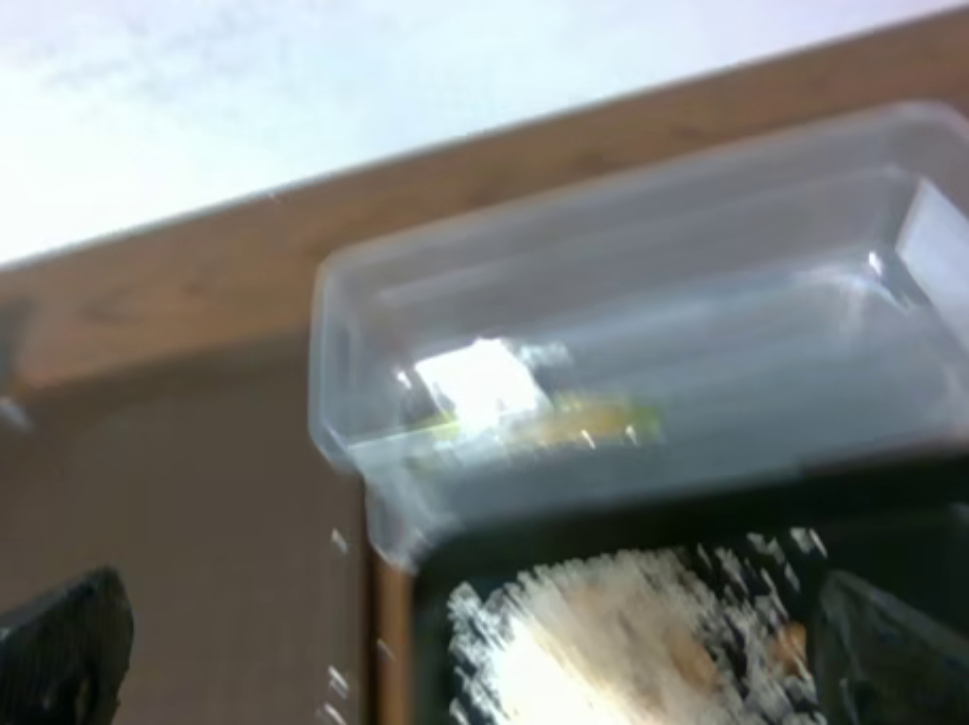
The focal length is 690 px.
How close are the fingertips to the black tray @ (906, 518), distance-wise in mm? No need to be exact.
approx. 292 millimeters
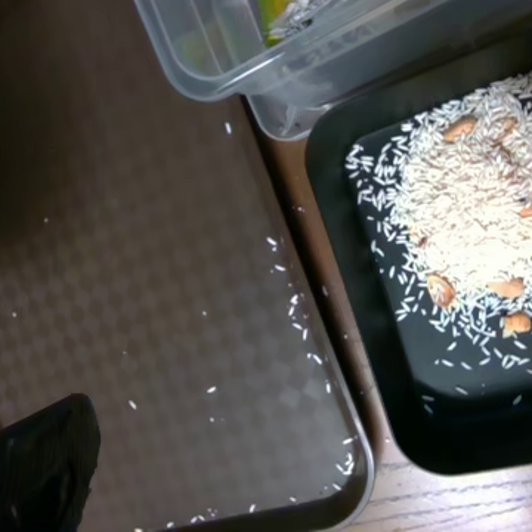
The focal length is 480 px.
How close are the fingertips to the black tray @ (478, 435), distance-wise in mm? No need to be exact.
approx. 190 millimeters
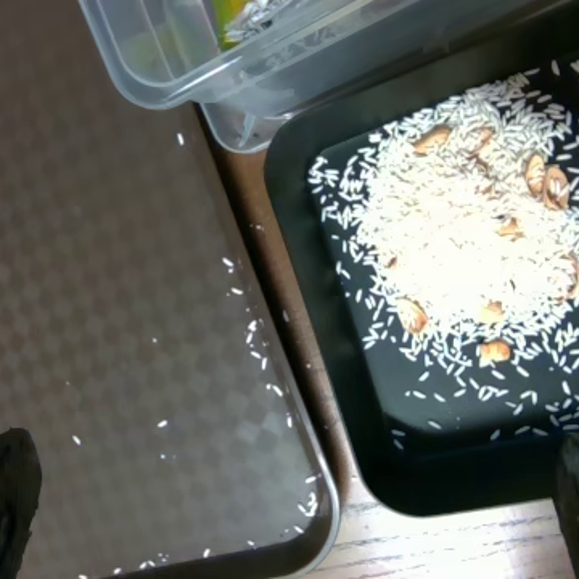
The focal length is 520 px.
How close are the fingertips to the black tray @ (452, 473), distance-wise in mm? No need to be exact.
approx. 190 millimeters
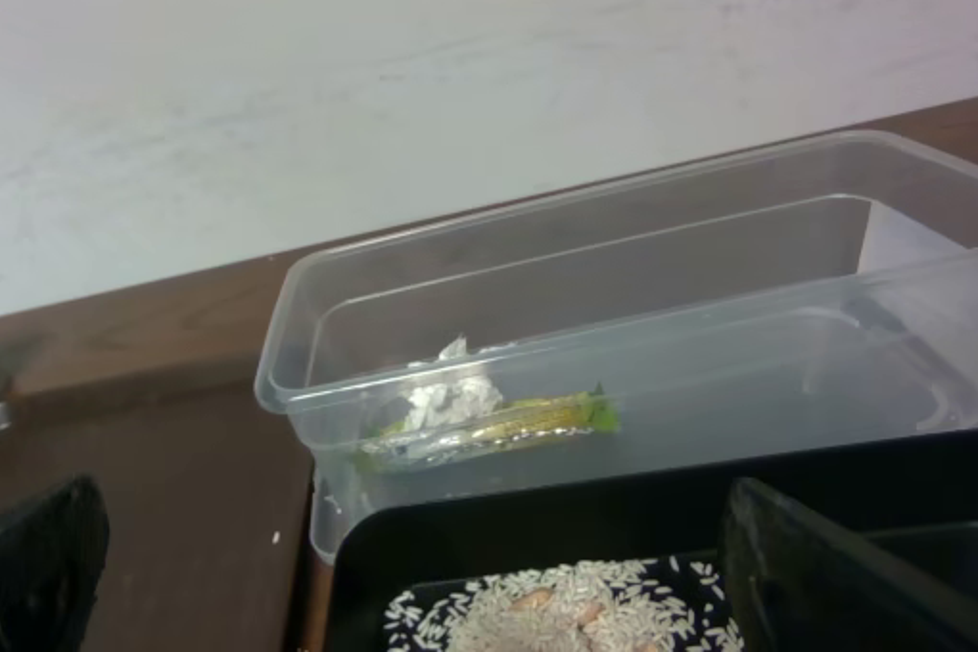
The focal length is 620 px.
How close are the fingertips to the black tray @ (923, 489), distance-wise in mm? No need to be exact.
approx. 246 millimeters
